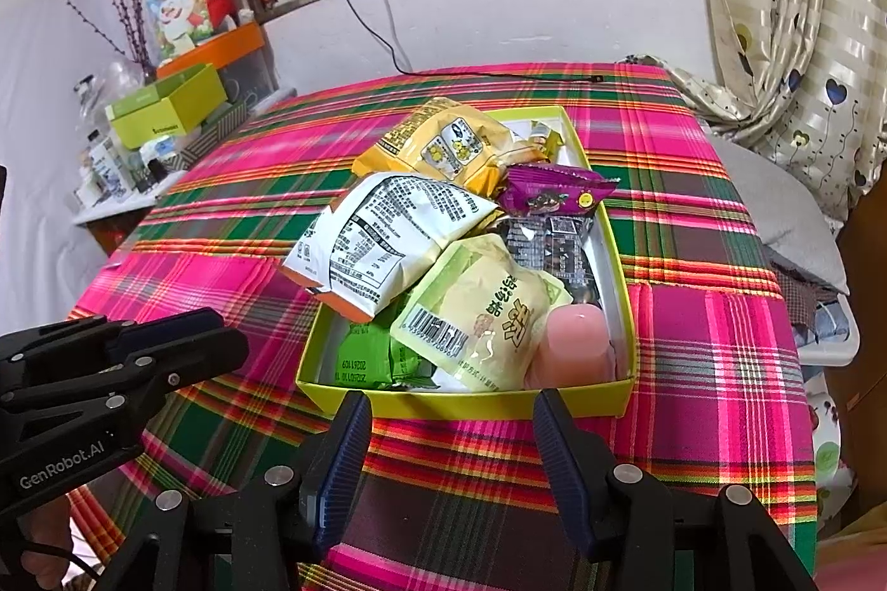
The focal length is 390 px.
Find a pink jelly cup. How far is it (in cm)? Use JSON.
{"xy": [579, 342], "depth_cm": 14.3}
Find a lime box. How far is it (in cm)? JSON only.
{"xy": [166, 107], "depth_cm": 53.4}
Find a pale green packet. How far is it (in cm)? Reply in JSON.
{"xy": [484, 317], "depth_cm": 17.0}
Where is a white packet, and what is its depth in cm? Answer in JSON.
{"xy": [388, 240], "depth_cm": 17.6}
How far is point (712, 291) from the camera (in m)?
0.19
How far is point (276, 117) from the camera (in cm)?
62.5
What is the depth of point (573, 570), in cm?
12.2
